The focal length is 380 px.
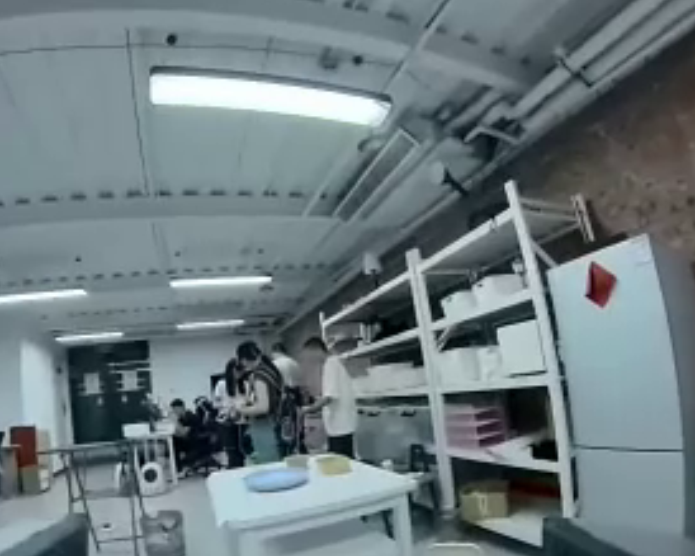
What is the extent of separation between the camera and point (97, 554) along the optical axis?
205.2 cm

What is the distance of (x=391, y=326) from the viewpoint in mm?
3573

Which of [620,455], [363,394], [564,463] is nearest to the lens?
[620,455]

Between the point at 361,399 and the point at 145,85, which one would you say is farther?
the point at 361,399

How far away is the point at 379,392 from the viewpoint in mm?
3161

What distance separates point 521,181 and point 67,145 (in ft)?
10.269

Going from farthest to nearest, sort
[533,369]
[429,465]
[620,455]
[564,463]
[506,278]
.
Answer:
[429,465]
[506,278]
[533,369]
[564,463]
[620,455]

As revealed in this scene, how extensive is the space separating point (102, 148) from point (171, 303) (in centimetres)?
328.4

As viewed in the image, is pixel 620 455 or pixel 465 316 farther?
pixel 465 316

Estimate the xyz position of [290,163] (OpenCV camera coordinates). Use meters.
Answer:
(-0.447, -0.926, 3.041)

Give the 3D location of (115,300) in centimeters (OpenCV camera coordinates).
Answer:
(-330.5, 25.0, 487.7)

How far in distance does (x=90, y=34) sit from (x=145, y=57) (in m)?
0.315

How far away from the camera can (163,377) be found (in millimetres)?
5207

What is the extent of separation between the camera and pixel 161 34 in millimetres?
1668

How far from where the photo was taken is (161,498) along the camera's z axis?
3.611 metres

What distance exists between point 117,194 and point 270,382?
201.1 cm

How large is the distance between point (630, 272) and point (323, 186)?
2356 millimetres

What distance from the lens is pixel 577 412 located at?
1.575m

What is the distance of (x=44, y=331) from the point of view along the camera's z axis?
4.852 meters

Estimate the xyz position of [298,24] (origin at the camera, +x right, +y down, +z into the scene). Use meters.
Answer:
(-0.201, -1.152, 1.594)

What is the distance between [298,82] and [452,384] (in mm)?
1938

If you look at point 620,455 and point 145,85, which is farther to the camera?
point 145,85

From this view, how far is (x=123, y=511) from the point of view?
3081 millimetres
